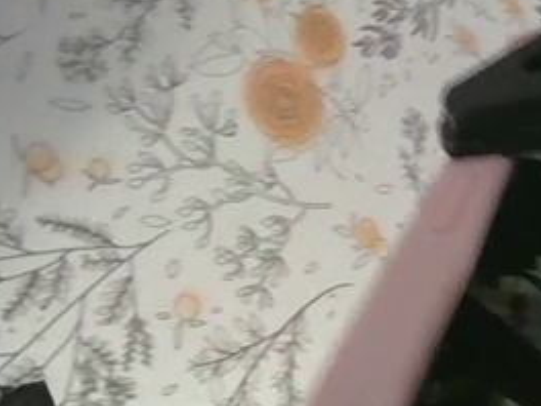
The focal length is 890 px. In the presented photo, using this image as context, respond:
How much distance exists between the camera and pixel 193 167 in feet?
1.09

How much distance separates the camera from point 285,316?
34.2cm

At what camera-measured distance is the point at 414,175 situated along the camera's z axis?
40.6 centimetres

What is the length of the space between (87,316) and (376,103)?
166mm

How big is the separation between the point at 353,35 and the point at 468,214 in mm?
281

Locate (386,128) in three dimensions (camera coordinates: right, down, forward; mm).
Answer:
(53, -34, 399)

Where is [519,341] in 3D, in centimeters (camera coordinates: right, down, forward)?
(4.7, 2.6, 16.6)

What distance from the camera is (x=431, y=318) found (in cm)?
11.2

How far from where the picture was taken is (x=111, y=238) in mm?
307

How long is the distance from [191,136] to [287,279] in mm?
65

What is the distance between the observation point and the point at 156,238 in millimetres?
316

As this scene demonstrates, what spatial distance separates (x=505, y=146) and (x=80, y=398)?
0.616 feet

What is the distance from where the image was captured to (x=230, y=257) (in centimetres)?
33.3

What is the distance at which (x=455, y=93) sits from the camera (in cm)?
14.8

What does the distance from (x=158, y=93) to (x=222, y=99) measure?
0.089 feet

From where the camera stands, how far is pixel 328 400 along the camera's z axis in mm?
102

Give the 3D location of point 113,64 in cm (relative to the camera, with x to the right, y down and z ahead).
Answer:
(-5.3, -4.9, 32.0)
